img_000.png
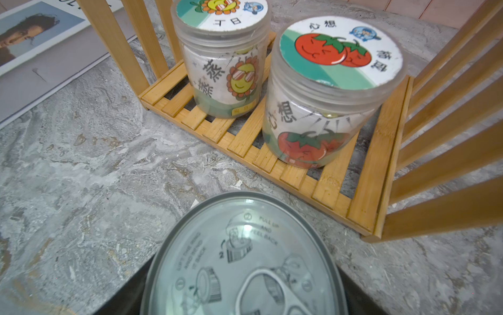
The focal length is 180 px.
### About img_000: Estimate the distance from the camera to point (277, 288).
about 8 cm

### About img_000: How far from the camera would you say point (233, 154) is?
about 19 cm

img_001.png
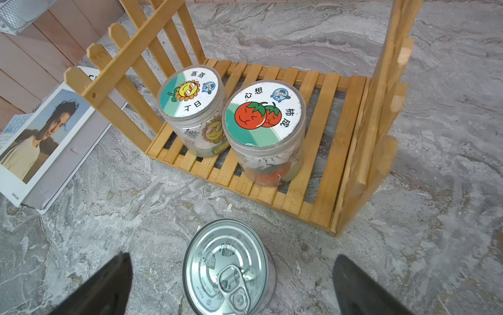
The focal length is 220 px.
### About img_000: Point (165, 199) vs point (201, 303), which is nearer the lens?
point (201, 303)

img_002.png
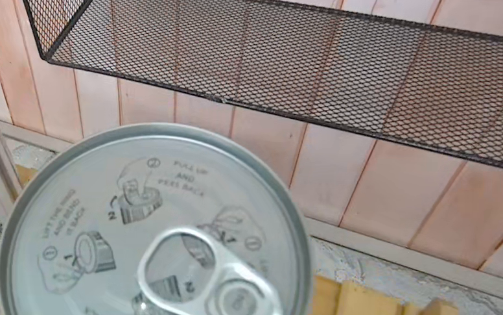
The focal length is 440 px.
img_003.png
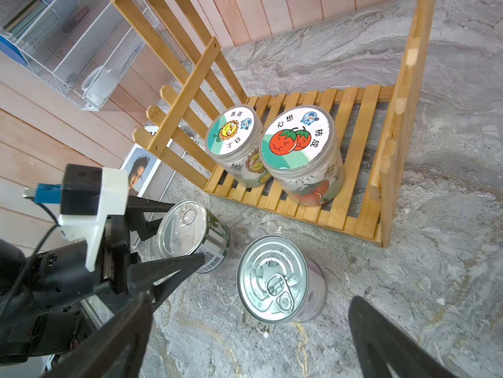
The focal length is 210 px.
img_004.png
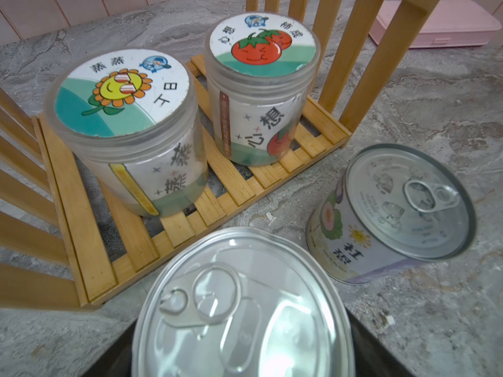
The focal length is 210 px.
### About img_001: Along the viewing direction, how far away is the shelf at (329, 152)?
about 28 cm

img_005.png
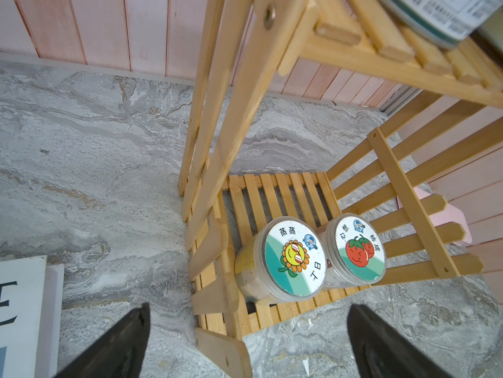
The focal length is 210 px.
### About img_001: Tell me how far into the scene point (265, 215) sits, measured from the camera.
about 28 cm

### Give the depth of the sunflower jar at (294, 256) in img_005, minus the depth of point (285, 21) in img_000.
-13 cm

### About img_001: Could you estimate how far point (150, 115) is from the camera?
about 32 cm

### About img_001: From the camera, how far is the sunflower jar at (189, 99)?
about 24 cm

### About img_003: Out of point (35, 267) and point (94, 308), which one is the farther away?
point (94, 308)

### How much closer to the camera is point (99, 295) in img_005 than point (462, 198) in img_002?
27 cm

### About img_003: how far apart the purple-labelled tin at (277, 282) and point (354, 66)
about 37 cm

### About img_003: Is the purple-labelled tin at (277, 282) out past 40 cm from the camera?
nope

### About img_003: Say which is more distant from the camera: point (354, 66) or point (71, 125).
point (71, 125)

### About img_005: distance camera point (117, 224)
about 27 cm

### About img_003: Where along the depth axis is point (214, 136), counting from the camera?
about 30 cm

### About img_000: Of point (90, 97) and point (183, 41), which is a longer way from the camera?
point (90, 97)

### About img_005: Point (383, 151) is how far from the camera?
about 32 cm

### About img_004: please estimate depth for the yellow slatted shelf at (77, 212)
about 17 cm

